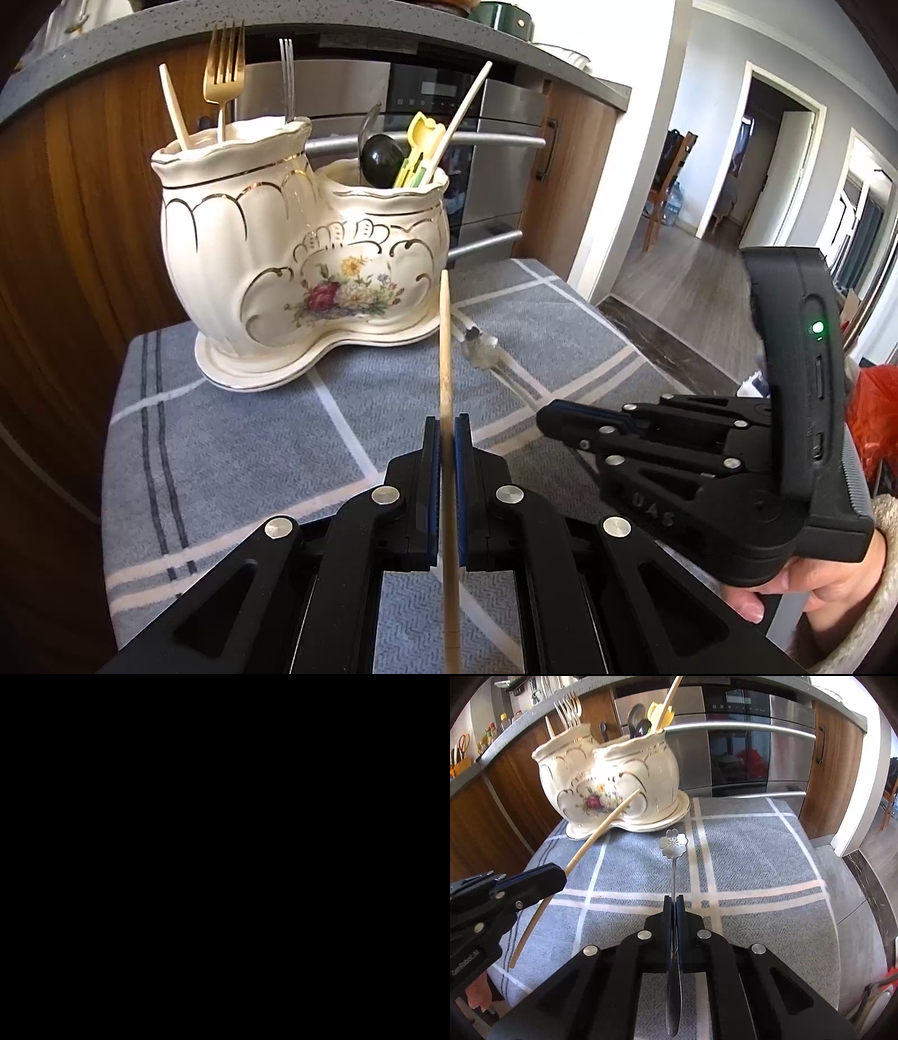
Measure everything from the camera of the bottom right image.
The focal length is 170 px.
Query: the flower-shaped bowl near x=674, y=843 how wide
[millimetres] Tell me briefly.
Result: Somewhere near 24 mm.
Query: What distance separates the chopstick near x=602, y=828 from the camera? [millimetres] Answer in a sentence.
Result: It's about 125 mm away.
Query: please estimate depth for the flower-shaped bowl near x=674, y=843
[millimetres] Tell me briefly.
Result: 151 mm.
